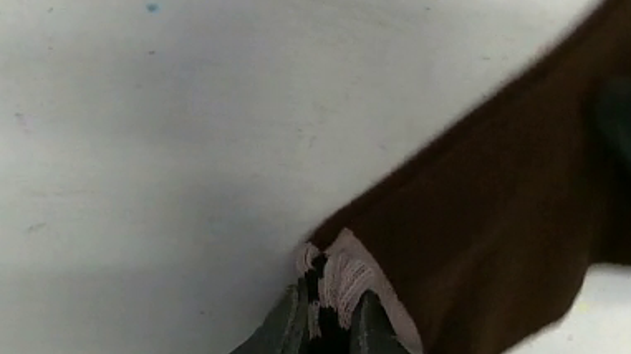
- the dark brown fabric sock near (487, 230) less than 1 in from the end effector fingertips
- No.
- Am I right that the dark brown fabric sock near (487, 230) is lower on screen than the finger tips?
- No.
